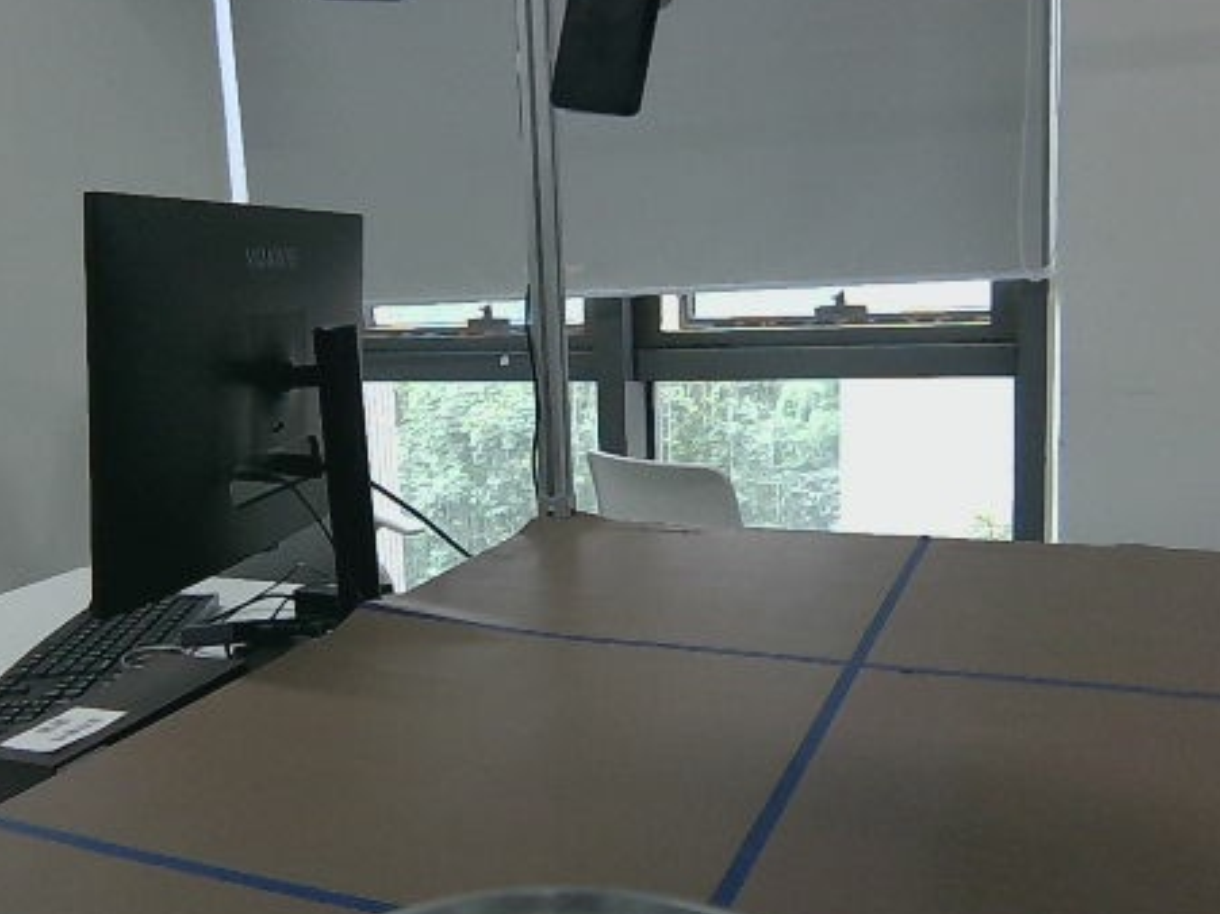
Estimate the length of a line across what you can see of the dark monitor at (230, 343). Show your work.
Physical span ≈ 31.1 cm
Endpoints: (228, 204), (234, 564)
Span in the image = √((234 − 228)² + (564 − 204)²) = 360 px
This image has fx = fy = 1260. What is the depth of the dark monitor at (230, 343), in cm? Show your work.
Depth = focal length × physical span ÷ span in the image = 1260 × 31.1 ÷ 360 = 108.8 cm
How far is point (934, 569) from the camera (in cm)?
109.0
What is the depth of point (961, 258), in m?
2.27
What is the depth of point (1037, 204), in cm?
220.9
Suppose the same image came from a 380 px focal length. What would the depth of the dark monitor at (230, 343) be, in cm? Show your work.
Depth = focal length × physical span ÷ span in the image = 380 × 31.1 ÷ 360 = 32.8 cm
